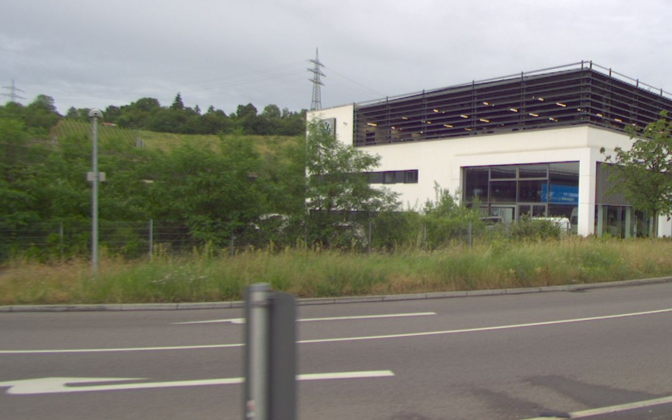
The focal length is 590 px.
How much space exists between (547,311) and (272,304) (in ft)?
18.5

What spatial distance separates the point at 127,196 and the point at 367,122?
4549 centimetres

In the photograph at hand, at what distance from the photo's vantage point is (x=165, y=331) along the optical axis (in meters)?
9.43

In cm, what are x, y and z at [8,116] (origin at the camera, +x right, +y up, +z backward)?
(-1046, 289, -2068)

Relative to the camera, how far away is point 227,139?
20323 mm

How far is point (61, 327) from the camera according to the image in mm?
10001

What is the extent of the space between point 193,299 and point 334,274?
10.1ft

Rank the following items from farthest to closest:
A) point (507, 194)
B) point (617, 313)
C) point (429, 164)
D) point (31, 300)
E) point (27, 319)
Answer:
point (507, 194), point (429, 164), point (31, 300), point (27, 319), point (617, 313)

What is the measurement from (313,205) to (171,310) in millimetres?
9179

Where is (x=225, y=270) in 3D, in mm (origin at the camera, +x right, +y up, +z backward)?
(-2507, -1361, -14098)

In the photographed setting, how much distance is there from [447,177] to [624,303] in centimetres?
4045

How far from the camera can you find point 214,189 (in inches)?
808

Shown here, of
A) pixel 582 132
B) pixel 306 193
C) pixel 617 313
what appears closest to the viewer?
pixel 617 313

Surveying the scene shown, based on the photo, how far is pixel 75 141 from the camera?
20.5m

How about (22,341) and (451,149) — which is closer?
(22,341)

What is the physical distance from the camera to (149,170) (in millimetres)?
19689

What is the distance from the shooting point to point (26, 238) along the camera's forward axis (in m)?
19.1

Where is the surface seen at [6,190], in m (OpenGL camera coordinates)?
(-9.45, 0.53, -18.56)

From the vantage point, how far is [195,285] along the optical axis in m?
13.5

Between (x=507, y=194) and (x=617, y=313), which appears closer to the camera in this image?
(x=617, y=313)

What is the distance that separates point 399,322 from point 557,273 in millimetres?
7258

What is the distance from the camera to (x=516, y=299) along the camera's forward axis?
12728mm

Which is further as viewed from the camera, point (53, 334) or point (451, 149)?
point (451, 149)
